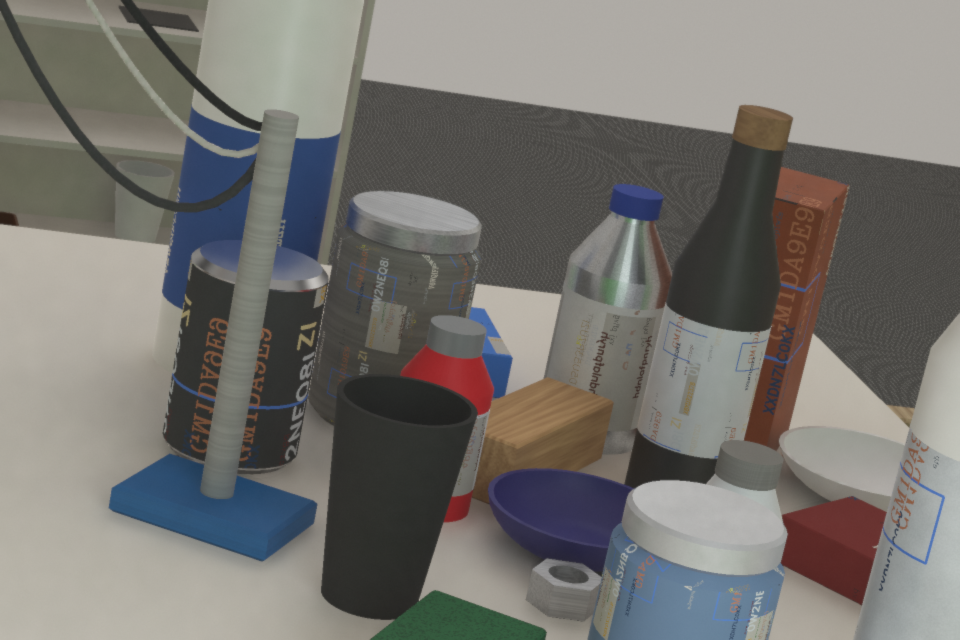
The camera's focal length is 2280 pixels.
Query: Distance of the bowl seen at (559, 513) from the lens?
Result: About 1.23 m from the camera.
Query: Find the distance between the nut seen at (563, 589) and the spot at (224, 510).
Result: Looks like 0.17 m.
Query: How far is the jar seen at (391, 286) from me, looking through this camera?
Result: Estimated at 1.27 m.
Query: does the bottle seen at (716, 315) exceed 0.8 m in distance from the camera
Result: yep
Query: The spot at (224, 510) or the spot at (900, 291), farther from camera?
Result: That would be the spot at (900, 291).
